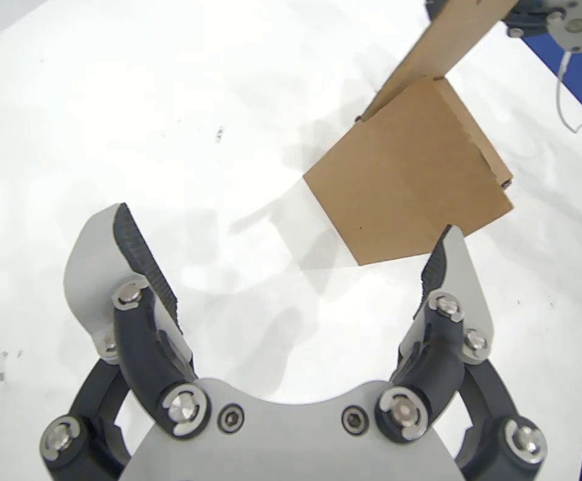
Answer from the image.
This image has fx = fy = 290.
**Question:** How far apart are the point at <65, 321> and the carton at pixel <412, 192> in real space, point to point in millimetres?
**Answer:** ~194 millimeters

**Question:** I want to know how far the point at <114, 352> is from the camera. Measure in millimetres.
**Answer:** It's about 80 millimeters away.

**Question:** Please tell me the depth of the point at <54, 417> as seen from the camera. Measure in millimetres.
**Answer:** The depth is 138 millimeters.

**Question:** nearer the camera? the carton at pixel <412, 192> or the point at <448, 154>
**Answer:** Pretty sure it's the point at <448, 154>.

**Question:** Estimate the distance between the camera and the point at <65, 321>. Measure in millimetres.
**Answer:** Close to 147 millimeters.

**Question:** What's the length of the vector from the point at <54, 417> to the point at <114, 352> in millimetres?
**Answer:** The distance is about 103 millimeters.

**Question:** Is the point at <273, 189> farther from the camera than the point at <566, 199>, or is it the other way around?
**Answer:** The farther one is the point at <566, 199>.

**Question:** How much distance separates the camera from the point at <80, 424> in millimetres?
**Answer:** I'd estimate 70 millimeters.

